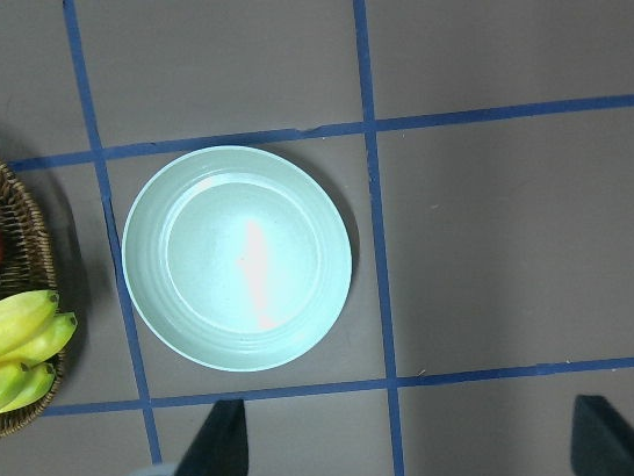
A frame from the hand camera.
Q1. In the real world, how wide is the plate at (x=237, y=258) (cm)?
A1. Approx. 19.7 centimeters

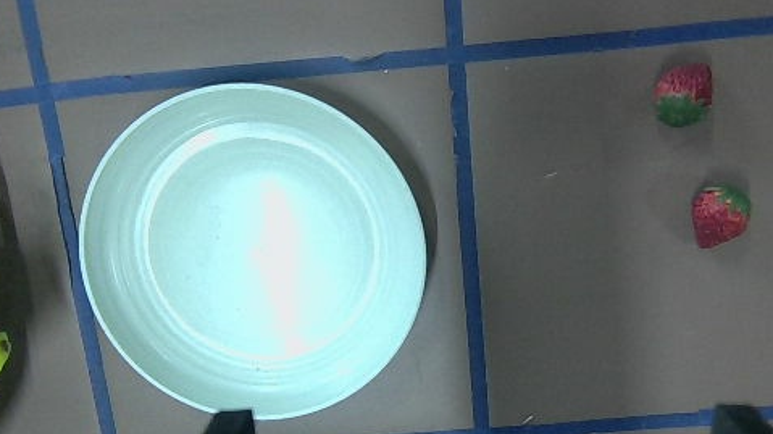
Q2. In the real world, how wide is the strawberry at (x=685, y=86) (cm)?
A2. Approx. 3.0 centimeters

